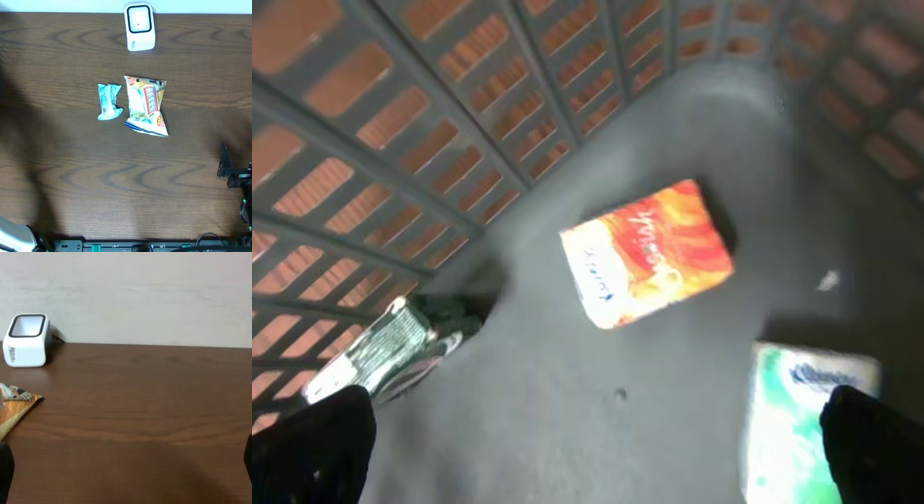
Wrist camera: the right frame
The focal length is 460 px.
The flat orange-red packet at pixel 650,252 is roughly 5.3 centimeters across.
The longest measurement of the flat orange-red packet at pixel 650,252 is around 7.5 centimeters.
